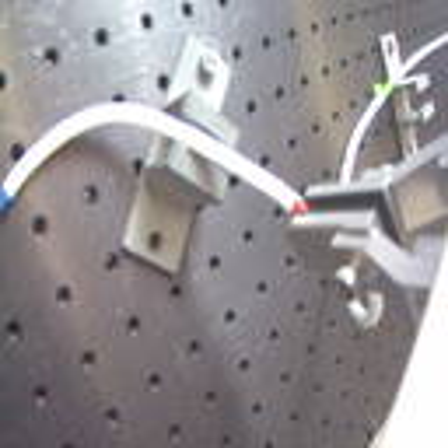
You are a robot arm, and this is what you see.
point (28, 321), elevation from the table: 0.0 cm.
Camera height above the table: 16.1 cm.
